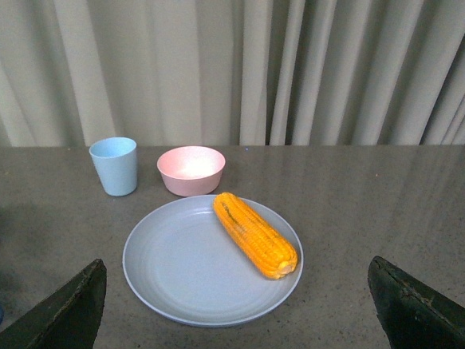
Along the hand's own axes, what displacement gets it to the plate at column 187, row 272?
left: 1.5 inches, down: 8.5 inches and forward: 8.8 inches
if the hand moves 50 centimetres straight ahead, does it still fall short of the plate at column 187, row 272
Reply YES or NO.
NO
